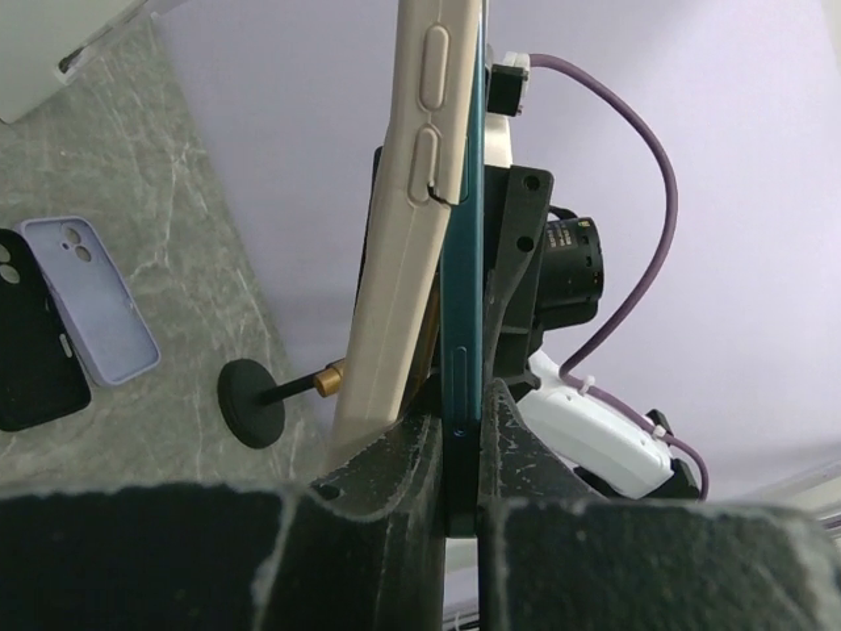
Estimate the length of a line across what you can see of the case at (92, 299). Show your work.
Actual span ≈ 15.4 cm
Opposite edges: (52, 218), (131, 378)
Span in the image = √((131 - 52)² + (378 - 218)²) = 178 px
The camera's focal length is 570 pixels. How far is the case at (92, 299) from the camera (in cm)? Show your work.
Distance from the camera = focal length · actual span / span in the image = 570 · 15.4 / 178 = 49.3 cm
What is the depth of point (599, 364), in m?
0.848
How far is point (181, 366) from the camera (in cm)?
58.9
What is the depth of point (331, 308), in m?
0.843
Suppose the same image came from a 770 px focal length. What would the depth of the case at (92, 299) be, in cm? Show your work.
Distance from the camera = focal length · actual span / span in the image = 770 · 15.4 / 178 = 66.6 cm
